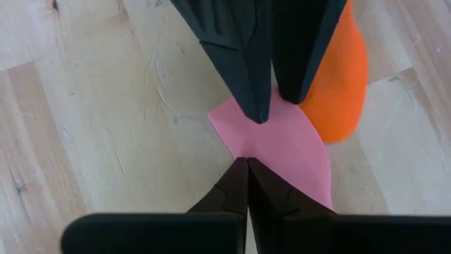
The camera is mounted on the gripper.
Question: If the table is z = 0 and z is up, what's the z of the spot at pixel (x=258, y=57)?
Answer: It's 4.4 centimetres up.

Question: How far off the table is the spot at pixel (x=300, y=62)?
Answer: Its height is 2.6 centimetres.

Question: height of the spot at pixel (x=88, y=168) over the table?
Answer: Its height is 0.0 centimetres.

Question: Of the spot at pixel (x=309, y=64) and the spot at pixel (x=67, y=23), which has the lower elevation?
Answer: The spot at pixel (x=67, y=23) is lower.

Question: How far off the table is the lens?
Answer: It's 11.0 centimetres up.

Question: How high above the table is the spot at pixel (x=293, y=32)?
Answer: Its height is 3.0 centimetres.

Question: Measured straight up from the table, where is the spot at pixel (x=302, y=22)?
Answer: It's 3.4 centimetres up.

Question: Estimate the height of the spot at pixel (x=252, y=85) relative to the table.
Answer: Its height is 3.8 centimetres.

